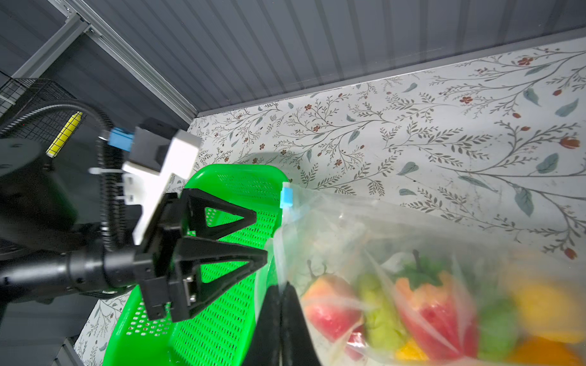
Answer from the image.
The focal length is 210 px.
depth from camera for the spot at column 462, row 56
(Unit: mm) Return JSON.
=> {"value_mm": 400}
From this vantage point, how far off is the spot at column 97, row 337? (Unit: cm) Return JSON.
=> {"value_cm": 50.9}
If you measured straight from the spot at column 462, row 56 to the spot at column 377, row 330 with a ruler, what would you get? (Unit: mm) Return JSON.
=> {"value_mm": 452}
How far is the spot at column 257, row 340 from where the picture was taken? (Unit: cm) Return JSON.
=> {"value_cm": 6.4}
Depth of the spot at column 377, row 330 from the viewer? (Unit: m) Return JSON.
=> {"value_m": 0.222}
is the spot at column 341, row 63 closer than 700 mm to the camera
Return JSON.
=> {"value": true}
